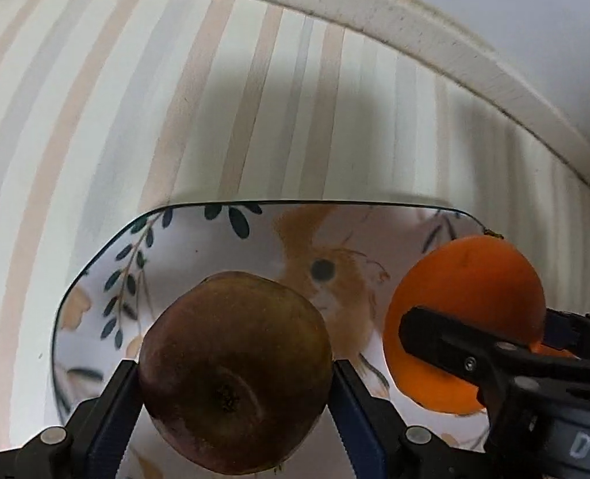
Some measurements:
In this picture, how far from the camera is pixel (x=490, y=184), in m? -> 0.247
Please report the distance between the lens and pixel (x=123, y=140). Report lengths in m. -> 0.167
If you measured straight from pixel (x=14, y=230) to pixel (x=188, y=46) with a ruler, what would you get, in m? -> 0.148
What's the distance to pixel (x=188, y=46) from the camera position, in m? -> 0.187
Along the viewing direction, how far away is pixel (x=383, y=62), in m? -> 0.231
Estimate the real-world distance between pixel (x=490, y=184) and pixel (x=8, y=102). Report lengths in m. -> 0.338
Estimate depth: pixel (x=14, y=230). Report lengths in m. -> 0.141
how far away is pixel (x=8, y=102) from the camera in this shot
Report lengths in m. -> 0.147
